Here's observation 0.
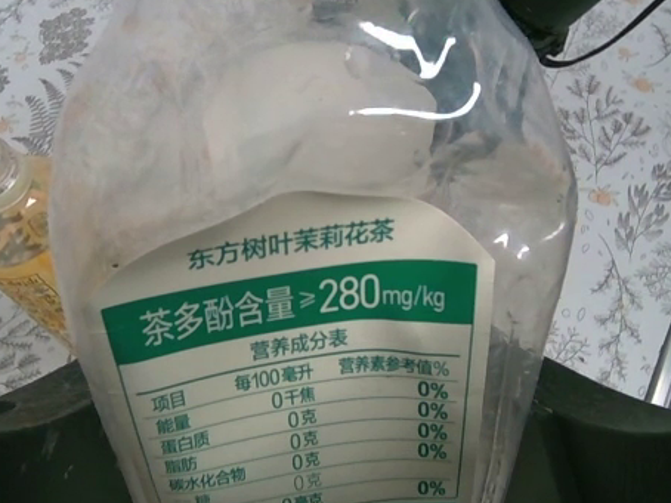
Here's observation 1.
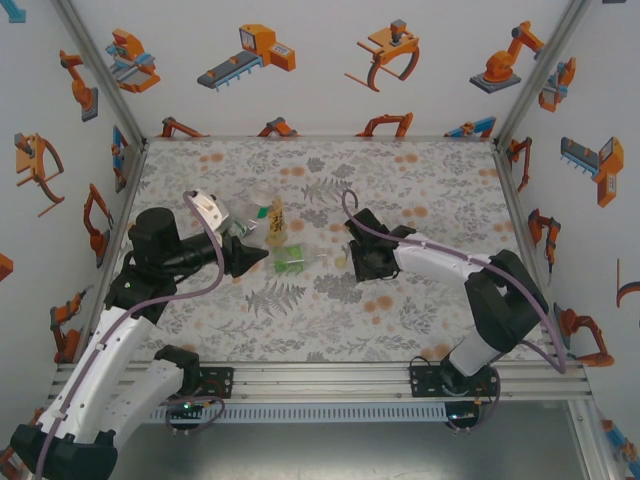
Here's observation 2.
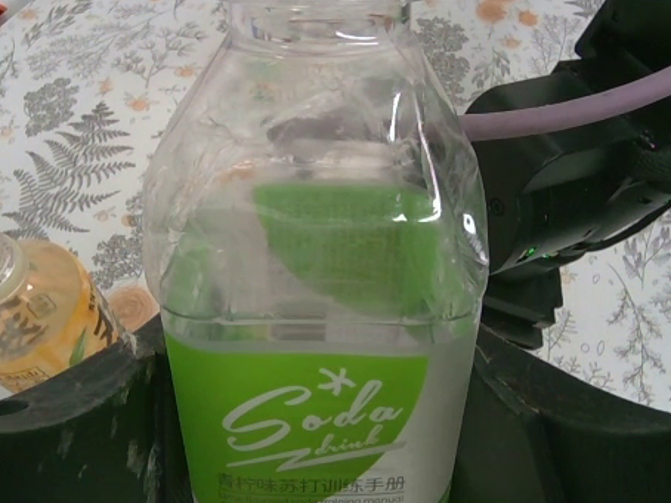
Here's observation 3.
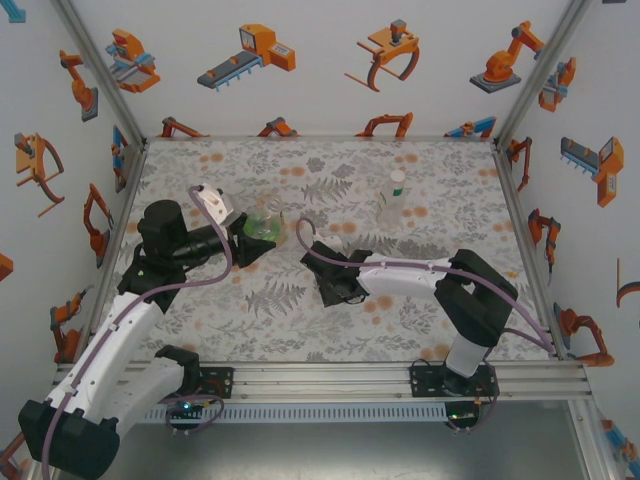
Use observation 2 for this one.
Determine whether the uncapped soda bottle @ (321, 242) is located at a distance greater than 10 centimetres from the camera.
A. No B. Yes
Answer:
A.
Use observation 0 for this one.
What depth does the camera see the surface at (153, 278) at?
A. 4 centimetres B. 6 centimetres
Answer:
B.
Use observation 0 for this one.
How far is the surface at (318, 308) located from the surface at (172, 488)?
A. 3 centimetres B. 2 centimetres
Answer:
A.
